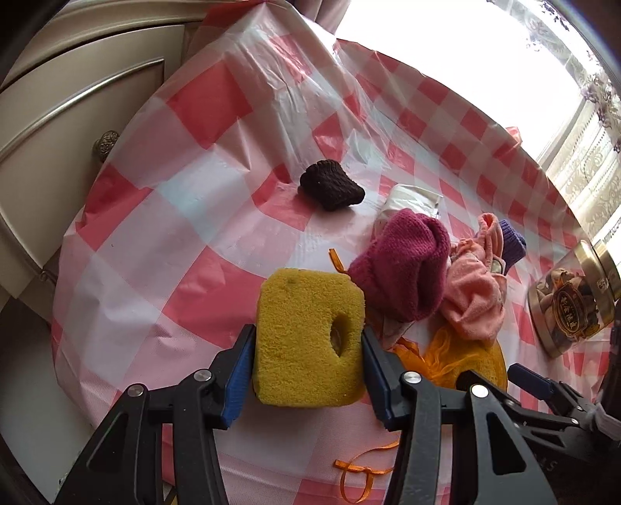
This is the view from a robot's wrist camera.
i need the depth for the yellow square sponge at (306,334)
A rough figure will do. Approx. 103mm.
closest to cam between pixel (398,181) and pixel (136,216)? Pixel (136,216).
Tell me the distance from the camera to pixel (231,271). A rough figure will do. Approx. 153mm.
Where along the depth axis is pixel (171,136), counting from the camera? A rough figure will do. Approx. 127mm.
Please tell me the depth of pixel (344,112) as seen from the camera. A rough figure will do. Approx. 256mm.
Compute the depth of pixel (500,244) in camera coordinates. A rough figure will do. Approx. 181mm.
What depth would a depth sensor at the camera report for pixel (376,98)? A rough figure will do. Approx. 344mm.
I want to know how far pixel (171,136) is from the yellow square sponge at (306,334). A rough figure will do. Approx. 154mm.
